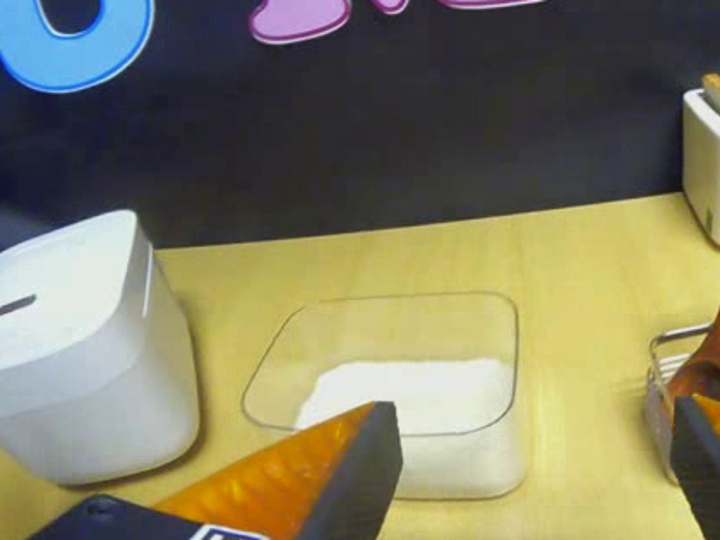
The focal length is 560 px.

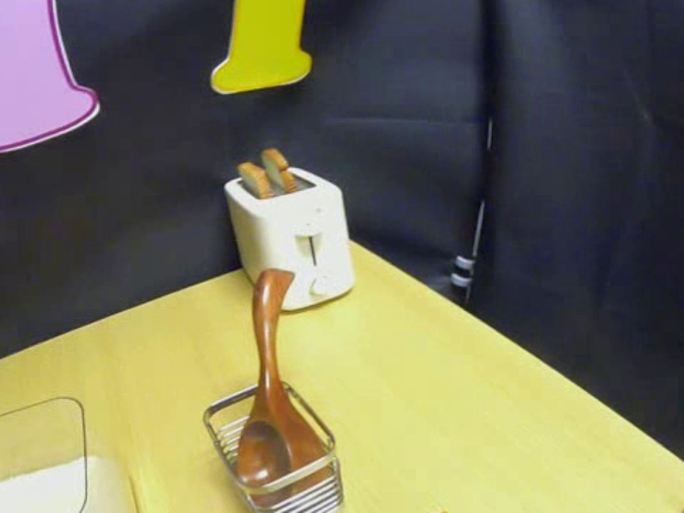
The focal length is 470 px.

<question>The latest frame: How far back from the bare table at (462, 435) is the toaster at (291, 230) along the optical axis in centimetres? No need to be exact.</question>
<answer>18 centimetres</answer>
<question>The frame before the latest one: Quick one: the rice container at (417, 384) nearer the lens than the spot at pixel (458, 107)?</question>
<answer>Yes</answer>
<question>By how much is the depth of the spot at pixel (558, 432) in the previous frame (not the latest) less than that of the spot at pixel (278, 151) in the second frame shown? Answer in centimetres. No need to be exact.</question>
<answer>28 centimetres</answer>
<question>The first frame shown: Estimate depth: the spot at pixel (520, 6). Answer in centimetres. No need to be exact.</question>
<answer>52 centimetres</answer>
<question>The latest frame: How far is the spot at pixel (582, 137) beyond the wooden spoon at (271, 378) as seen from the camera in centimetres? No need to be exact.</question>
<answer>27 centimetres</answer>
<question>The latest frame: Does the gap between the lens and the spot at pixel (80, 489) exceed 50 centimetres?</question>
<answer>No</answer>
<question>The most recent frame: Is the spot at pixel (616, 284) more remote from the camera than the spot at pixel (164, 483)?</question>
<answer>Yes</answer>
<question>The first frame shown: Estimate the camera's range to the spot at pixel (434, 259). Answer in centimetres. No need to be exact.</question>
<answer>71 centimetres</answer>
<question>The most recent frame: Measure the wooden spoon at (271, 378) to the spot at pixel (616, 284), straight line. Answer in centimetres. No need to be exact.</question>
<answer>54 centimetres</answer>
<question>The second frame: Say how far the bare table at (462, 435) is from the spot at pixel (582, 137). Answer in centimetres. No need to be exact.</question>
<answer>50 centimetres</answer>
